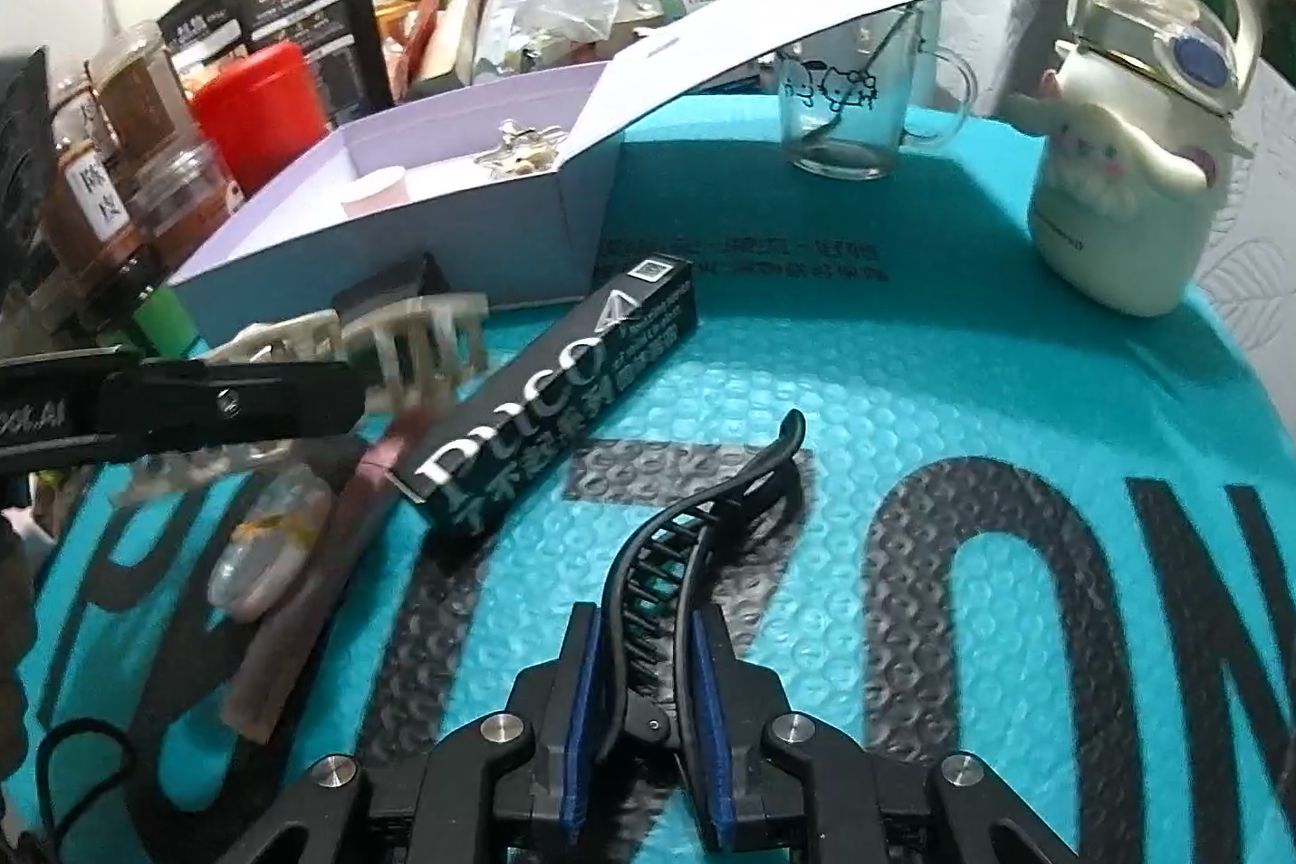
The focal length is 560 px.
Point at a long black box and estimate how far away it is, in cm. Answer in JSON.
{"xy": [540, 404], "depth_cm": 15.2}
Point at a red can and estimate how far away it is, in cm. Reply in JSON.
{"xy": [263, 110], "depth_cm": 26.1}
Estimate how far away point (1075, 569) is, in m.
0.123
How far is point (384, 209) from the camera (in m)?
0.182
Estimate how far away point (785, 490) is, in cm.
15.1
